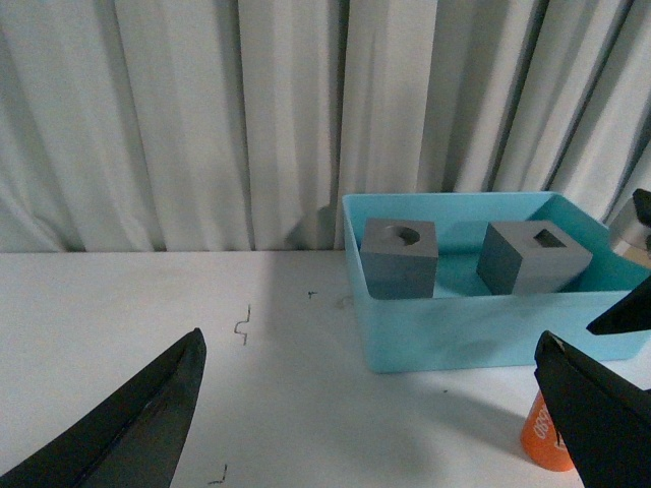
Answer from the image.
(1) Give me the range from the camera to the point at (499,281).
Solution: 51.6 cm.
(2) am i right that the point at (420,292) is further from camera than the point at (594,196)
(Y/N)
Solution: N.
(3) Camera-wise, the point at (547,72) or the point at (366,301), which is closer?
Solution: The point at (366,301).
(4) Camera-to-point at (415,474) range?
Solution: 33.6 cm.
(5) From where this photo was taken, how far away is the point at (628,118)?
Solution: 53.6 cm.
